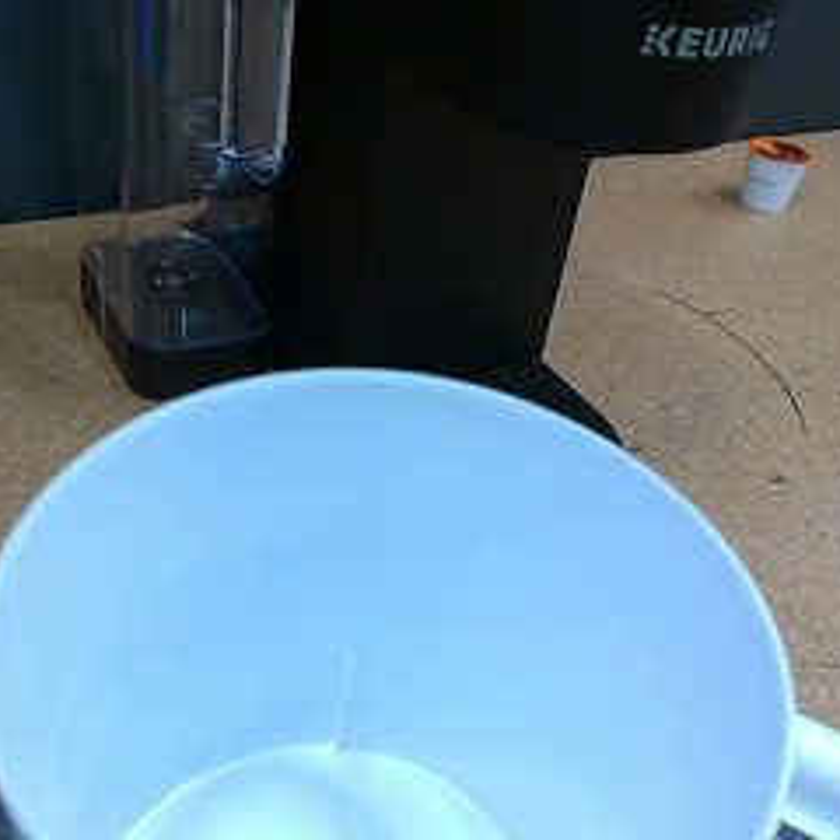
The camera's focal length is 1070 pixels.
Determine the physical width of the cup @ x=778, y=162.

0.038 meters.

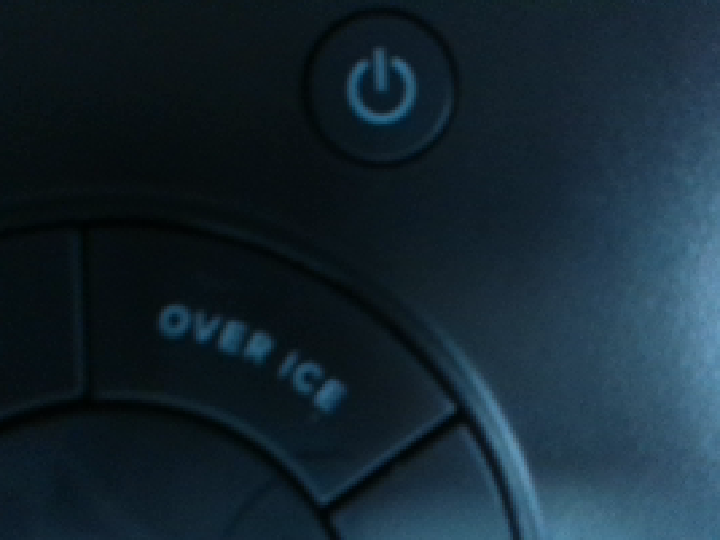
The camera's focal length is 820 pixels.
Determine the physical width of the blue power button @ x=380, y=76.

0.011 meters.

